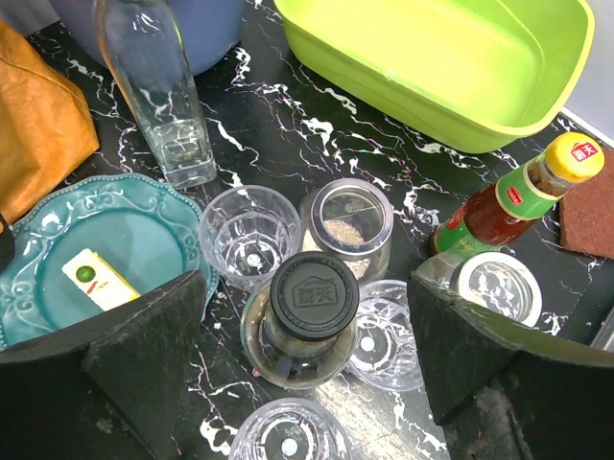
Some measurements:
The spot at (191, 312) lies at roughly 13.5 centimetres from the camera.
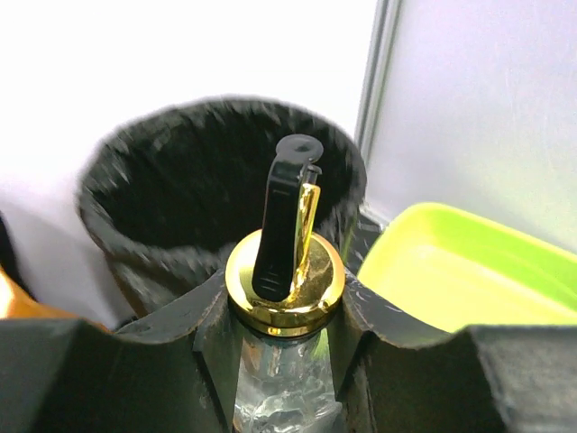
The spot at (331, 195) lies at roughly 35.8 centimetres from the camera.
